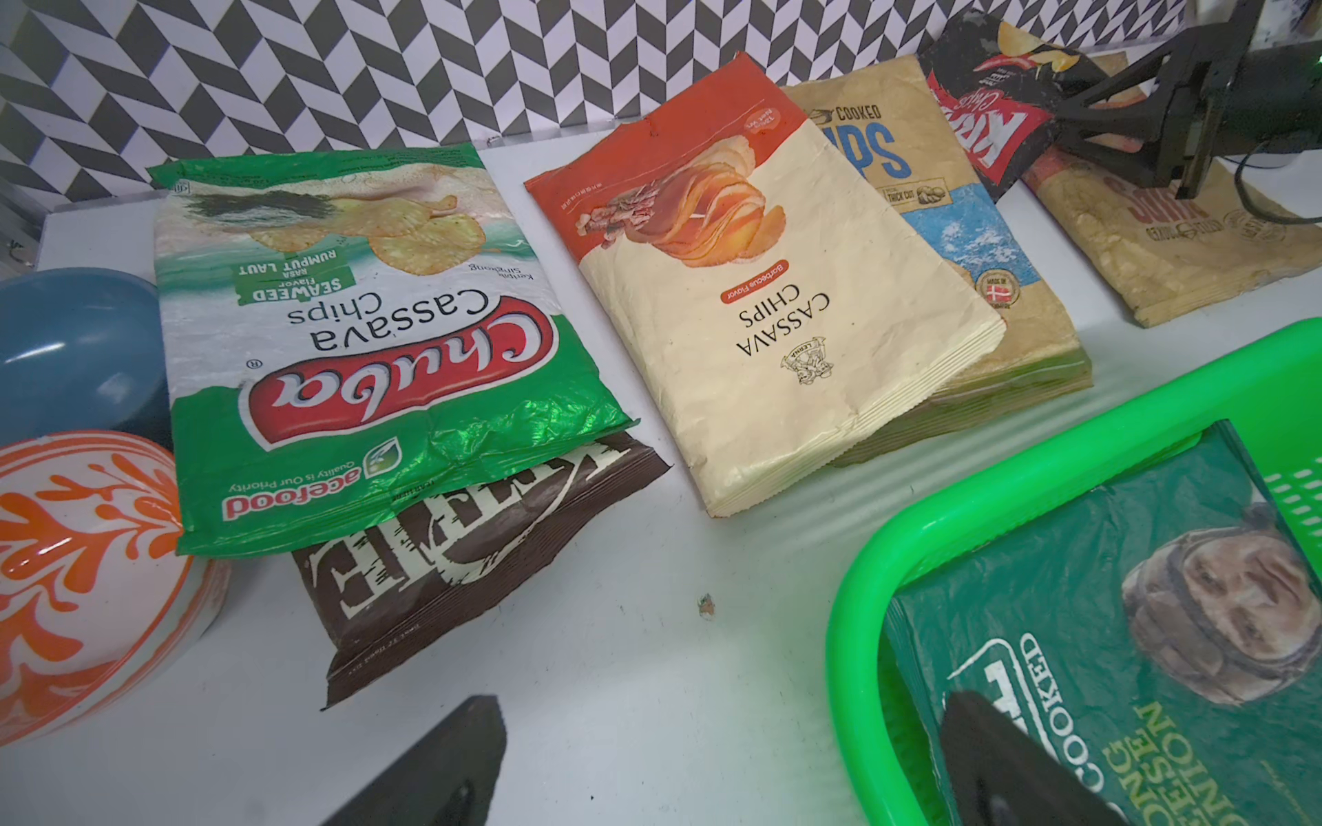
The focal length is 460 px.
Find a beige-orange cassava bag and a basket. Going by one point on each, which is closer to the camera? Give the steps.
Beige-orange cassava bag: pixel (796, 319), depth ≈ 29.4 cm
Basket: pixel (1048, 471), depth ≈ 18.7 cm
Compare the depths: 18.7 < 29.4
Closer: basket
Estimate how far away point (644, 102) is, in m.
0.420
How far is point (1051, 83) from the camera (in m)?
0.408
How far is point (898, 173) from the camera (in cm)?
35.9
